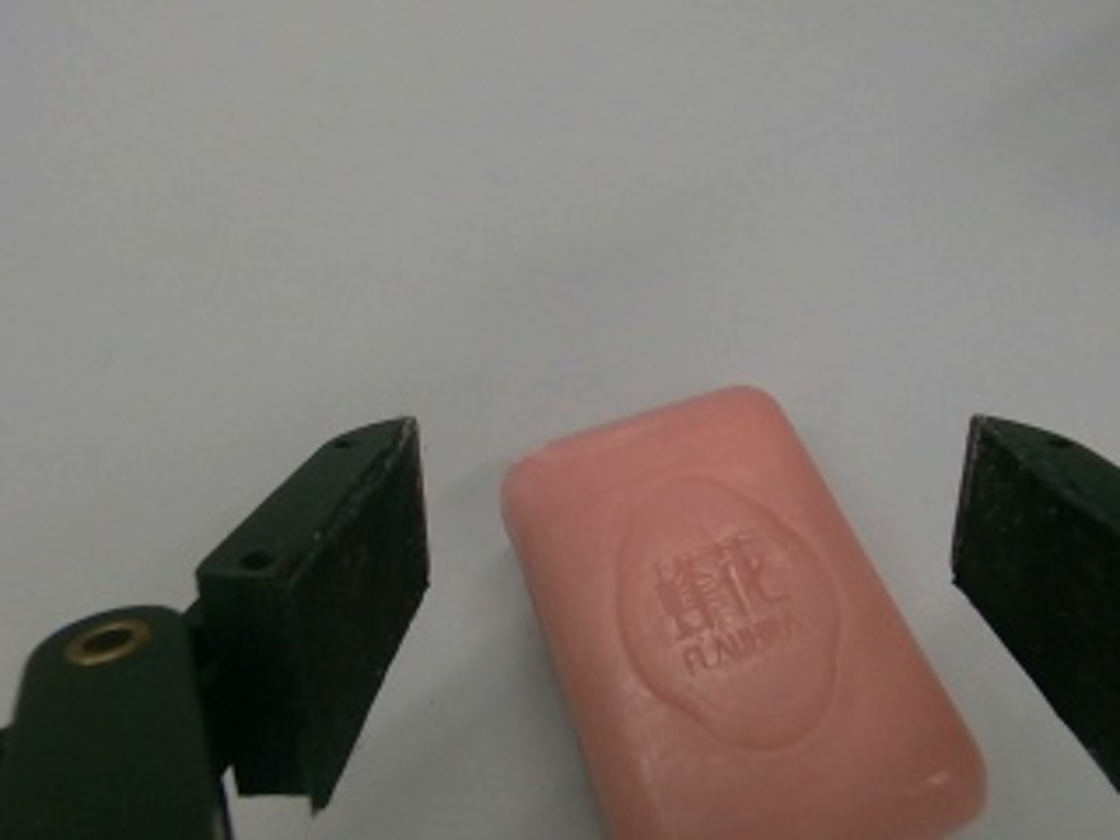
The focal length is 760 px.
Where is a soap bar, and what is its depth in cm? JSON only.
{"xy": [764, 715], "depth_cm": 10.5}
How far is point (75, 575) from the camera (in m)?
0.147
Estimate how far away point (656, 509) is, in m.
0.121
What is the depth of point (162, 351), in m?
0.176
